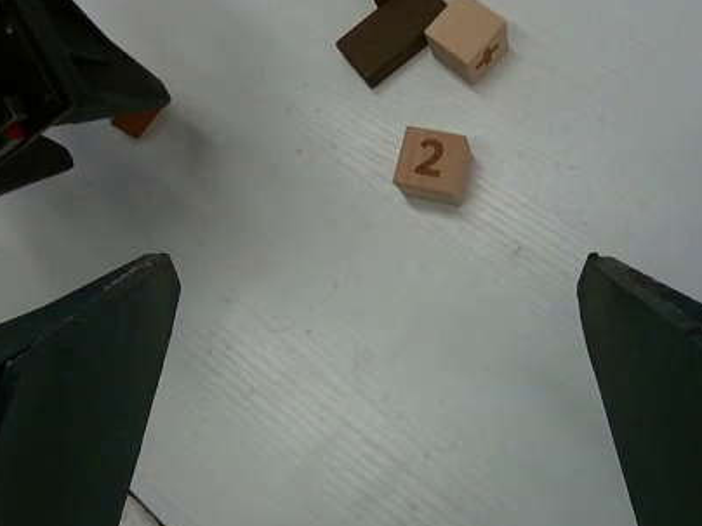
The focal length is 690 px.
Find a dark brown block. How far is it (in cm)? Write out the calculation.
Location: (388, 37)
Endpoints: (378, 9), (415, 54)
Apparent span = sqrt((415 - 378)^2 + (54 - 9)^2) = 58 px
Physical span: about 3.1 cm
Distance from the camera = focal length * physical span / apparent span = 690 * 3.1 / 58 = 36.9 cm
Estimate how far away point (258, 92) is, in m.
0.391
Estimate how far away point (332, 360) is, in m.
0.344
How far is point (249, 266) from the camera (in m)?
0.366
